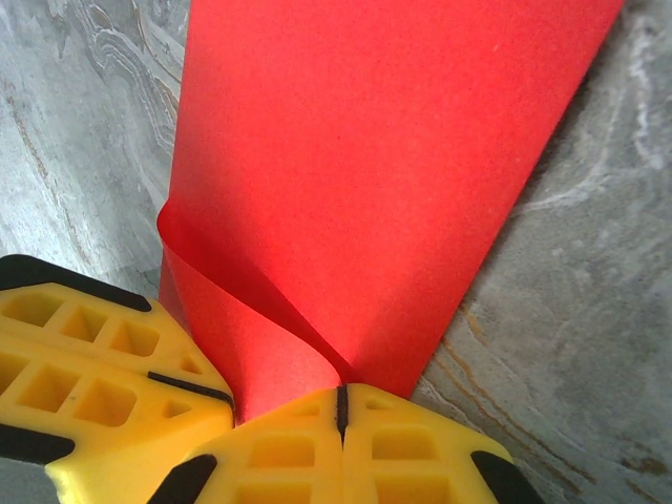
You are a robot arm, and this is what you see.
Given the spot at pixel (471, 216) and the spot at pixel (77, 252), the farther one from the lens is the spot at pixel (77, 252).
Given the spot at pixel (263, 56) and the spot at pixel (146, 71), the farther one from the lens is the spot at pixel (146, 71).
Given the spot at pixel (158, 284) and the paper at (379, 158), the farther one from the lens is the spot at pixel (158, 284).
Given the spot at pixel (250, 66) and the spot at pixel (480, 113), the farther one from the lens is the spot at pixel (250, 66).
The spot at pixel (471, 216) lies at a distance from the paper at (379, 158) of about 2.0 centimetres.
